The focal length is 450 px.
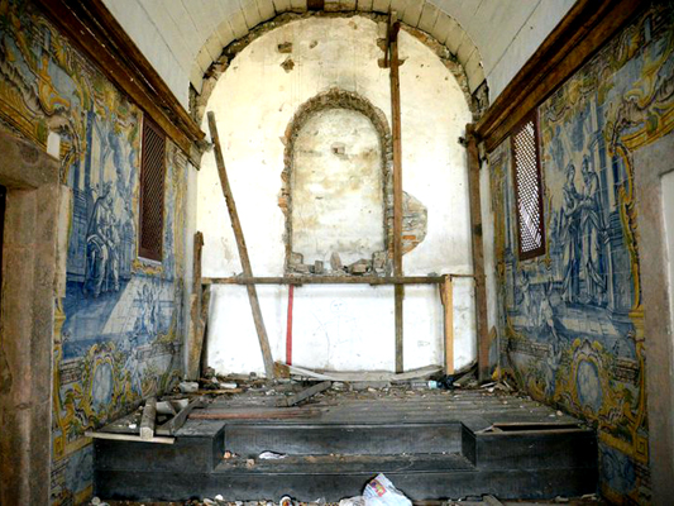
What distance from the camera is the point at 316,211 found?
6.82m

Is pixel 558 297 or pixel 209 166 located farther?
pixel 209 166

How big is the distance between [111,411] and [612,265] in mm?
4326

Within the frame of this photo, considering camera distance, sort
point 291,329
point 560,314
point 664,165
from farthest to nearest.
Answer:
1. point 291,329
2. point 560,314
3. point 664,165

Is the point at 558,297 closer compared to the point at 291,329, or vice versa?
the point at 558,297

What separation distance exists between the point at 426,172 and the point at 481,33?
1.88 metres

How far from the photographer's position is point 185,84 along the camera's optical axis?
5889 millimetres

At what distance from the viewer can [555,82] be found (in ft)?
14.2

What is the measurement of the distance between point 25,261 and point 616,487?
14.9 feet

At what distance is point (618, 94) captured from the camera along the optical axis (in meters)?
3.44

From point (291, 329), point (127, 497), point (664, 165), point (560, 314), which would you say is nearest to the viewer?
point (664, 165)

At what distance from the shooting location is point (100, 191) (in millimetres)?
3757

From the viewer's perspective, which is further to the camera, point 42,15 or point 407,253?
point 407,253

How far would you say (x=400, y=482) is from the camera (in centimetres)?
357

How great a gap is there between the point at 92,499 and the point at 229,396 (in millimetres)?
1820

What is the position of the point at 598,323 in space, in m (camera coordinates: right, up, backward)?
(2.11, -0.57, -3.66)

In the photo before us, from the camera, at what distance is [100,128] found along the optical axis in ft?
12.5

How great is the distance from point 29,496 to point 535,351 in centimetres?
457

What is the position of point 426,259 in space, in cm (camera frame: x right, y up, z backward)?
(127, -10, -635)

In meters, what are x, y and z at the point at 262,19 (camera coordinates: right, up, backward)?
(-1.12, 3.50, -6.65)

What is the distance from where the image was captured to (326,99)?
673cm

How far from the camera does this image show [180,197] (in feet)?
18.9

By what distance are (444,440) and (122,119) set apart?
13.9 feet
